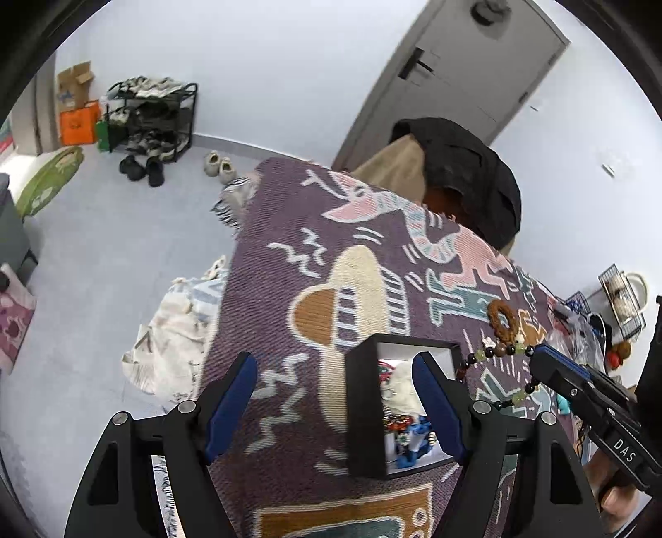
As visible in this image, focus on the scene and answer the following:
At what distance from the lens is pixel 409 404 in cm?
21.2

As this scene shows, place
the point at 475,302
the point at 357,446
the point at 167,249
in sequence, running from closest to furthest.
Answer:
the point at 357,446 → the point at 475,302 → the point at 167,249

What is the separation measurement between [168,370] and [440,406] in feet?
1.479

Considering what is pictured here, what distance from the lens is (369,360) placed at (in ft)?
0.640

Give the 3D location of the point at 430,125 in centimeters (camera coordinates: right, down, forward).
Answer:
(24.9, -41.5, 52.2)

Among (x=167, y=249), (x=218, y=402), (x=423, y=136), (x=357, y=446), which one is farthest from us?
(x=167, y=249)

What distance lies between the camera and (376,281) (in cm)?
31.1

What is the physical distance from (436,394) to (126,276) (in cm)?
122.0

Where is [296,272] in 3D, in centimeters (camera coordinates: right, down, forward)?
(-3.9, -1.7, 26.9)

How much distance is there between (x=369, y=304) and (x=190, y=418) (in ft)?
0.787

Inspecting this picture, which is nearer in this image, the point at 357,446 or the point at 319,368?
the point at 357,446

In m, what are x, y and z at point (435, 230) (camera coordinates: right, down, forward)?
(0.185, -0.103, 0.425)

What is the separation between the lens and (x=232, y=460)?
5.79 inches

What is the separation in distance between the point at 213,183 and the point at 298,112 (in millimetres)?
672

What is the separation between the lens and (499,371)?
326 millimetres

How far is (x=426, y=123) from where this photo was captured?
0.524 m

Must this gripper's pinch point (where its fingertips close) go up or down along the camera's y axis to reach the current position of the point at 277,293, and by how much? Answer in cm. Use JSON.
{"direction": "up", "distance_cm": 2.9}

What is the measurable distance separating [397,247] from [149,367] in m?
0.474

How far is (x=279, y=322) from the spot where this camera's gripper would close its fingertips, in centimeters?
11.2

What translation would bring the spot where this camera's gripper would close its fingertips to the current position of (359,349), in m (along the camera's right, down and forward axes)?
(0.023, 0.018, 0.082)

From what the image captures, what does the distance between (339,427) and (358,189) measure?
13.04 inches

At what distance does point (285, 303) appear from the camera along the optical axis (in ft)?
0.800

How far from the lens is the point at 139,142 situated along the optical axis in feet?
3.503

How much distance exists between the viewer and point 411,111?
1237 mm

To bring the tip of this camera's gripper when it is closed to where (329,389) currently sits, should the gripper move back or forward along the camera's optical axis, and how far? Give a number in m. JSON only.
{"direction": "forward", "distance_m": 0.087}

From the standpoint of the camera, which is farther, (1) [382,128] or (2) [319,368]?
(1) [382,128]

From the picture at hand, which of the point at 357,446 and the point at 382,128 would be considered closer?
the point at 357,446
